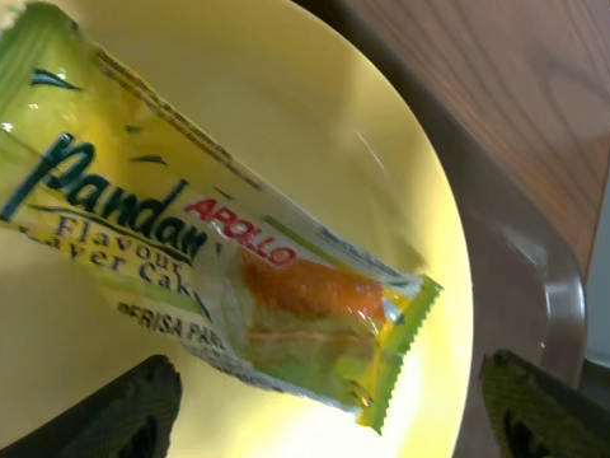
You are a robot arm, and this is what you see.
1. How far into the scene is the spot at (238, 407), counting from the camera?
11.8 cm
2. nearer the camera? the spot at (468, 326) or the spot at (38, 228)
the spot at (38, 228)
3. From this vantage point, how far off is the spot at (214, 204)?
10.4 cm
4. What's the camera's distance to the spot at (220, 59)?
10.7 cm
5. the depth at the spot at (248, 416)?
11.9 cm
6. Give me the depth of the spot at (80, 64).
8.4 cm
